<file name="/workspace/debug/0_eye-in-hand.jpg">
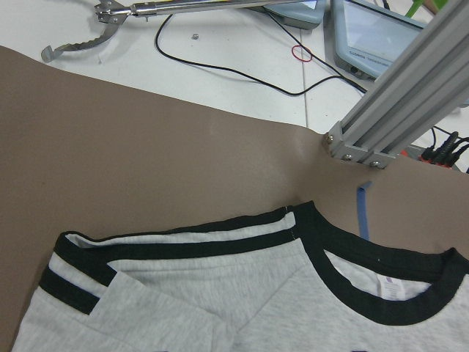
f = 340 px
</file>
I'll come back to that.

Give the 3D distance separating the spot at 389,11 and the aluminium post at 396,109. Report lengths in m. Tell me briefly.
Somewhere around 0.560m.

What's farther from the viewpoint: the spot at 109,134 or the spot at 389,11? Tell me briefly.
The spot at 389,11, by depth.

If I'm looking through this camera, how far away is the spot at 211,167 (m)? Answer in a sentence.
Its depth is about 0.306m.

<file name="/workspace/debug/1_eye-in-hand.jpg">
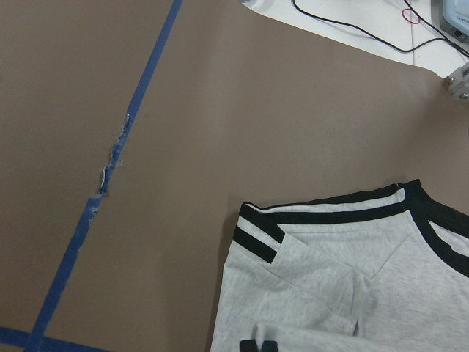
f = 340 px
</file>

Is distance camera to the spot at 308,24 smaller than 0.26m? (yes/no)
No.

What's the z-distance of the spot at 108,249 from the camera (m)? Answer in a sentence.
It's roughly 0.279m from the lens.

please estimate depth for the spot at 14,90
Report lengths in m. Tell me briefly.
Estimated at 0.317m.

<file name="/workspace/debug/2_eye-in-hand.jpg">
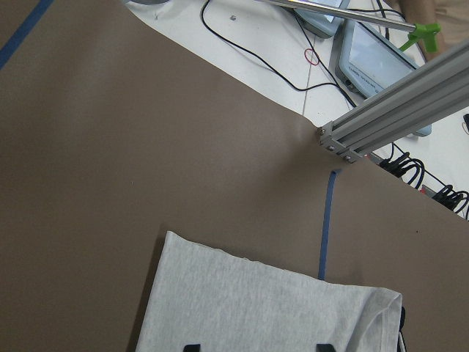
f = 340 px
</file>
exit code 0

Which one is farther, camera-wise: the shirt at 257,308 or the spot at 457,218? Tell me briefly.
The spot at 457,218.

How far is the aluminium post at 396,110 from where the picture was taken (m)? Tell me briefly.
0.403m, roughly.

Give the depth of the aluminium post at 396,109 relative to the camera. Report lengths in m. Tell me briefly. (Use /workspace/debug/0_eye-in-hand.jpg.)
0.293m or so.

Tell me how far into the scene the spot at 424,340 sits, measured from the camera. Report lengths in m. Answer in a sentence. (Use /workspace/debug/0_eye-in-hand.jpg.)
The spot at 424,340 sits about 0.284m away.

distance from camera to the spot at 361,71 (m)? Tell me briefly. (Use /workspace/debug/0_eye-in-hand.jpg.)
Roughly 0.614m from the viewpoint.

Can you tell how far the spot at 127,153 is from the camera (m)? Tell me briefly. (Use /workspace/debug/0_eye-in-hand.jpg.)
Maybe 0.287m.

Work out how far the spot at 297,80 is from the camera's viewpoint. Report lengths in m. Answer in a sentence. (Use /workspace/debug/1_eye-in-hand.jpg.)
It's about 0.402m away.

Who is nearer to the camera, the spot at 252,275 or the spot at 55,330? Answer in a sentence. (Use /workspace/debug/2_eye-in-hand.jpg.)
That would be the spot at 55,330.

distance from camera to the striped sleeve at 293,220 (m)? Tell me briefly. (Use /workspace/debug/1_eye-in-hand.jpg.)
0.322m or so.

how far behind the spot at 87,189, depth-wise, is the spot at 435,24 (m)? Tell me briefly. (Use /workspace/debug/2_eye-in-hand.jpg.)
0.539m farther.

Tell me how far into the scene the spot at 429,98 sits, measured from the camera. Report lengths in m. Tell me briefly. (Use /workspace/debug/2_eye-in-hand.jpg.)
0.373m from the camera.

